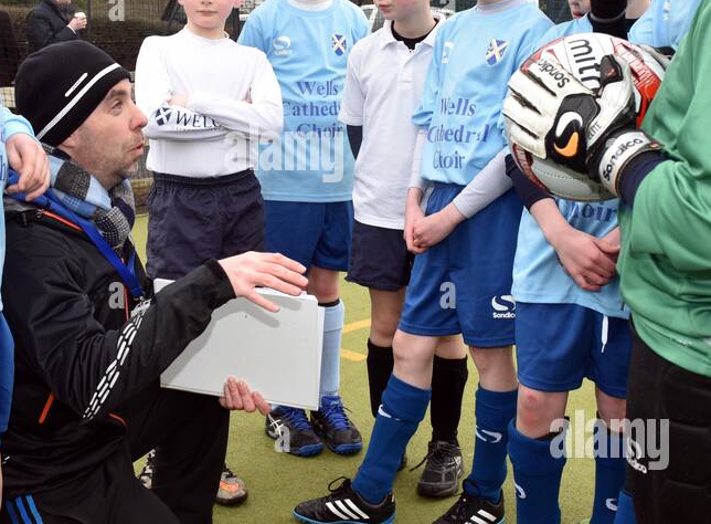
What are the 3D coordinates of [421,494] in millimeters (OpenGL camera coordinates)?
(235, -849, -3547)

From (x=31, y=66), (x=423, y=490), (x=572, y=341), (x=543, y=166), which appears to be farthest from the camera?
(x=423, y=490)

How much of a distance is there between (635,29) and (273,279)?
1.13 meters

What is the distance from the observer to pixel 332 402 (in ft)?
13.2

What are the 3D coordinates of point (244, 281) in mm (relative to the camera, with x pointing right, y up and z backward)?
(-249, -42, -2097)

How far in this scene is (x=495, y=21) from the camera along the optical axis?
3083 mm

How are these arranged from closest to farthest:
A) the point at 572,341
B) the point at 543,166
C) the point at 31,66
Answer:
the point at 543,166, the point at 31,66, the point at 572,341

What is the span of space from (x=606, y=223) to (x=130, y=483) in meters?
1.43

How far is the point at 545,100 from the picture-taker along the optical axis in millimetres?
1866

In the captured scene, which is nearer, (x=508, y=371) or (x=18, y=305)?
(x=18, y=305)

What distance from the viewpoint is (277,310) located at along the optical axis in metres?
2.21

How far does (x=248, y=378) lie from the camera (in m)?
2.42

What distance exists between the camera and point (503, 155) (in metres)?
2.90

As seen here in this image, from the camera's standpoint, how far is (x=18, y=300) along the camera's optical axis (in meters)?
2.07

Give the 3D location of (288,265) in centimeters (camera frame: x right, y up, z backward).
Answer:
(-15, -1, -216)

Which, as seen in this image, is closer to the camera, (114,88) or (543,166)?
(543,166)

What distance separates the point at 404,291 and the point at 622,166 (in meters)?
2.14

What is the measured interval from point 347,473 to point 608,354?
1.39 m

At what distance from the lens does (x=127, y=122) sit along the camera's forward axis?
2.37m

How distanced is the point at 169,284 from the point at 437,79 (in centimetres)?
147

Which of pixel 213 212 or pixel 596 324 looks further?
pixel 213 212

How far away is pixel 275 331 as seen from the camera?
2366 millimetres

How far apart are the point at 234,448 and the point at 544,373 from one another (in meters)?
1.69
